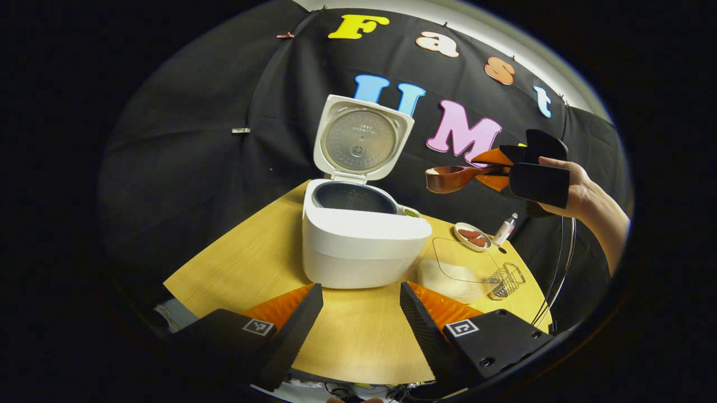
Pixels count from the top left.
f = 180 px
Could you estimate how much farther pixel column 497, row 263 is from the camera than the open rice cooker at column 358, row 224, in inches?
About 9.8 inches.
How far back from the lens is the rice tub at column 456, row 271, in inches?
About 16.6 inches.
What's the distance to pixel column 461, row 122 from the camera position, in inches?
About 25.7 inches.
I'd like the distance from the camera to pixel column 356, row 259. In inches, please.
About 10.6 inches.
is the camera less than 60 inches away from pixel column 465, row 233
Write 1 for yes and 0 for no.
1
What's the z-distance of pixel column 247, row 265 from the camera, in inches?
About 12.2 inches.
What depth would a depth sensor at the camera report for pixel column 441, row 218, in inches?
About 34.0 inches.
